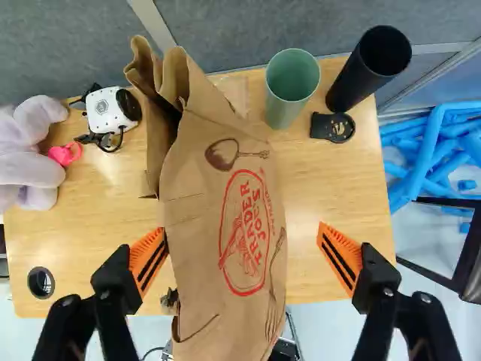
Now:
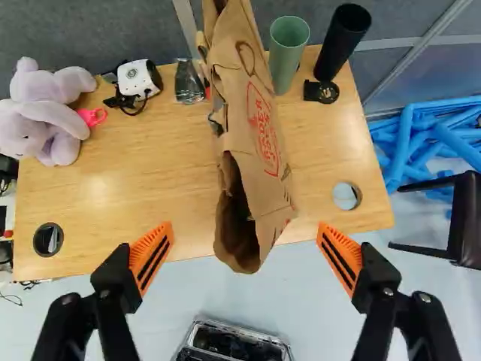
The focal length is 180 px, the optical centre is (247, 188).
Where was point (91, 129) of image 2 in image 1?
[66, 169]
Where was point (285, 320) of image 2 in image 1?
hidden
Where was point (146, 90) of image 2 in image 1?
[120, 126]
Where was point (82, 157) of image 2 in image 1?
[61, 201]
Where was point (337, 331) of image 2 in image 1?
[329, 333]
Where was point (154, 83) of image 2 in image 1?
[129, 117]
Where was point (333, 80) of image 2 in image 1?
[349, 113]
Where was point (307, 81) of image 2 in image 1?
[315, 114]
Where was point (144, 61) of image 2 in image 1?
[115, 90]
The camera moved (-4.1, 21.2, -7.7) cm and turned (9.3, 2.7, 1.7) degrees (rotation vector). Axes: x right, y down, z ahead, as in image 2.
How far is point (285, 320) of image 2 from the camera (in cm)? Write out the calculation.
In image 1: hidden, so can't triangulate
Depth ≈ 106.3 cm
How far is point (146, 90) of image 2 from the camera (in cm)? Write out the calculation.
In image 1: (120, 126)
Lens distortion: small
Corrected for the turn = (120, 126) rotated by (-9.3, -2.7, -1.7) degrees = (111, 159)
Disparity in y = 159 − 90 = 69 px
Pixels from centre = 159 − 188 = -29 px
Depth = (focal length × move down − pixels from centre × move ahead) / disparity = (180 × 21.2 − (-29) × (-7.7)) / 69 = (3816 − 223.3) / 69 = 3592.7 / 69 = 52.1 cm
